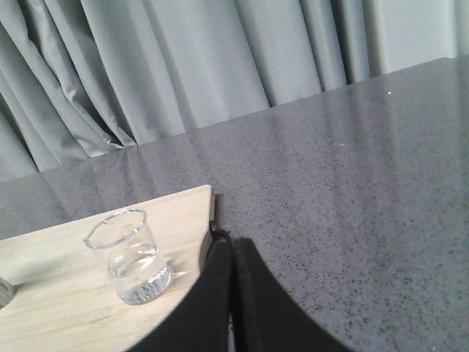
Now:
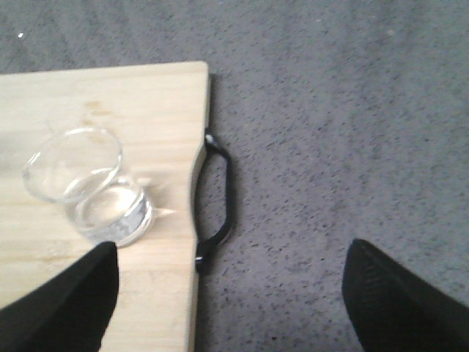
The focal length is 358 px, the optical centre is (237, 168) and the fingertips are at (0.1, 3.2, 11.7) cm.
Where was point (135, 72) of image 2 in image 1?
[160, 200]
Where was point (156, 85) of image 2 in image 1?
[175, 204]
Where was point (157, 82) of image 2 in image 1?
[176, 202]
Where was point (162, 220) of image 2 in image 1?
[178, 279]
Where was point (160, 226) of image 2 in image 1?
[176, 283]
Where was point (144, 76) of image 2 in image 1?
[166, 201]
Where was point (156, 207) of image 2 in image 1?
[173, 272]
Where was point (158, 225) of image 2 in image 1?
[175, 283]
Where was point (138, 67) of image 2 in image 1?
[162, 197]
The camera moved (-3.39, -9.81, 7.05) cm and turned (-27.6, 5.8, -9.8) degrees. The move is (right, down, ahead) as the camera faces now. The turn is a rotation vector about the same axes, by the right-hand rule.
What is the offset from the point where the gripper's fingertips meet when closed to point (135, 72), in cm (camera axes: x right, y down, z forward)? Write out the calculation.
Match in image 1: (160, 200)
Lens distortion: small
Corrected for the turn = (160, 200) rotated by (27.6, -5.8, 9.8) degrees = (123, -1)
Disparity in y = -1 - 72 = -73 px
Pixels from centre = -1 - 168 = -169 px
Depth = (focal length * move down - pixels from centre * move ahead) / disparity = (358 * (-9.81) - (-169) * 7.05) / (-73) = (-3511.98 - (-1191.45)) / (-73) = -2320.53 / (-73) = 31.8 cm
Right of the camera ~ -8.9 cm
Down from the camera ~ -8.5 cm
Offset = (right, down, depth) - fingertips = (-8.9, -8.5, 31.8) - (0.1, 3.2, 11.7) = (-9.0, -11.7, 20.1) cm
Is that point where the fingertips would close? no
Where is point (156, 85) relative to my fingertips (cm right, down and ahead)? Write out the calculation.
Match in image 1: (175, 204)
Lens distortion: small
Corrected for the turn = (175, 204) rotated by (27.6, -5.8, 9.8) degrees = (140, 7)
Disparity in y = 7 - 85 = -78 px
Pixels from centre = 7 - 168 = -161 px
Depth = (focal length * move down - pixels from centre * move ahead) / disparity = (358 * (-9.81) - (-161) * 7.05) / (-78) = (-3511.98 - (-1135.05)) / (-78) = -2376.93 / (-78) = 30.5 cm
Right of the camera = (x - centre x) * depth / focal length = (156 - 237) * 30.5 / 358 = -6.9 cm
Down from the camera = (y - centre y) * depth / focal length = (85 - 168) * 30.5 / 358 = -7.1 cm
Offset = (right, down, depth) - fingertips = (-6.9, -7.1, 30.5) - (0.1, 3.2, 11.7) = (-7.0, -10.3, 18.8) cm
Is that point where the fingertips would close? no
